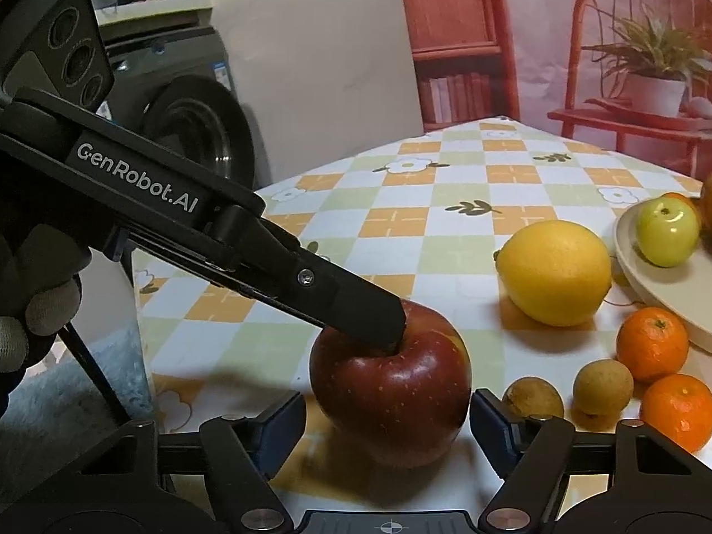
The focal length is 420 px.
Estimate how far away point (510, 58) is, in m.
0.729
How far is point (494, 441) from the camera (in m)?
0.107
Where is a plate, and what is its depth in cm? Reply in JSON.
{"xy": [711, 315], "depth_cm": 19.8}
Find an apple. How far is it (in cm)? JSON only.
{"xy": [400, 403], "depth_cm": 12.1}
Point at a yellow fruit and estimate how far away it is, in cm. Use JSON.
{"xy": [552, 268], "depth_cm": 19.4}
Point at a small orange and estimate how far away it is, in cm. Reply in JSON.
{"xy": [677, 403], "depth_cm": 13.4}
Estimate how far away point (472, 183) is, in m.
0.404
